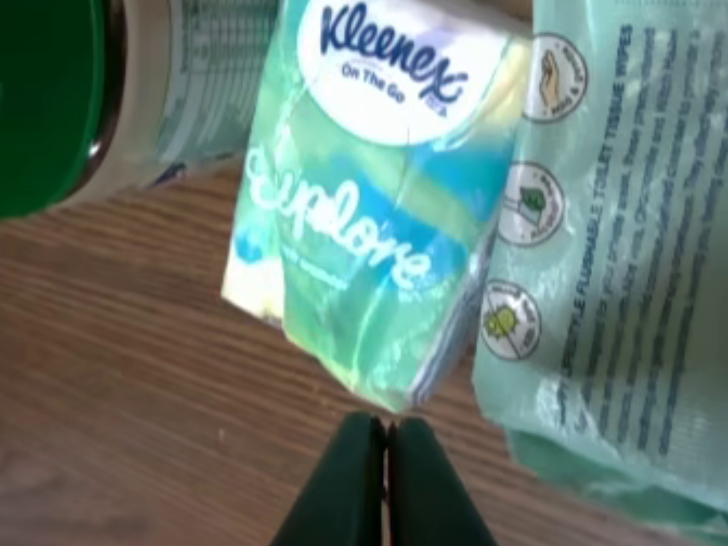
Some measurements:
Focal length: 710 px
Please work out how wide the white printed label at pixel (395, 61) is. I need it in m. around 0.025 m
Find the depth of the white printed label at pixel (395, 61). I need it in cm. around 11.7 cm
